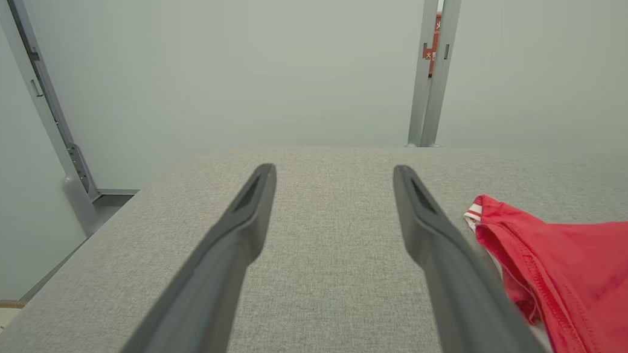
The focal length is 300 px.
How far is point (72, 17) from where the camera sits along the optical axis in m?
0.699

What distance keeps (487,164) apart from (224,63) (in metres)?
0.631

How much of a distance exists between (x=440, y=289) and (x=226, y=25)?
765 mm

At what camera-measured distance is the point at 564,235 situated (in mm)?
248

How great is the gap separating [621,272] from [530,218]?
0.077 meters

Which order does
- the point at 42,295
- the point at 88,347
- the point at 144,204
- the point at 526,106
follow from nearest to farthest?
the point at 88,347 → the point at 42,295 → the point at 144,204 → the point at 526,106

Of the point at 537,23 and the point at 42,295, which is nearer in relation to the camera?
the point at 42,295

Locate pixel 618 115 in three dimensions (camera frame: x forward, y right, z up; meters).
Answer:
(0.714, 0.812, 0.161)

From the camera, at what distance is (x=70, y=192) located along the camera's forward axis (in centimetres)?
69.7

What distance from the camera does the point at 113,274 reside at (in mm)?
288

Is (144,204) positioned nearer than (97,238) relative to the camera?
No

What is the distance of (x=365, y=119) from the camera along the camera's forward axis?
0.778m

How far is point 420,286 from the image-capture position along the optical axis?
0.249 meters

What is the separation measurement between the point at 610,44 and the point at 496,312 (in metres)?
0.950

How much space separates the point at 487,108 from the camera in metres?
0.737

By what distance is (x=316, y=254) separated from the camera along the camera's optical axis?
0.285 m

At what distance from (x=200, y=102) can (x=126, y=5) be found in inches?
10.92

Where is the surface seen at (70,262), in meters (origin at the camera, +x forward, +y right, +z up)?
(0.318, -0.258, -0.091)

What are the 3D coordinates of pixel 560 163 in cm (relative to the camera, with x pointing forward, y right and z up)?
(41.8, 37.0, 1.9)

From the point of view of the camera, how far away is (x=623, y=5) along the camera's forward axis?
1.922ft

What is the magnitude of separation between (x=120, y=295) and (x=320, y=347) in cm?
18.1

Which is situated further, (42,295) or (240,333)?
(42,295)

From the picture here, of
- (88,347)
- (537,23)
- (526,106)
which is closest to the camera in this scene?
(88,347)
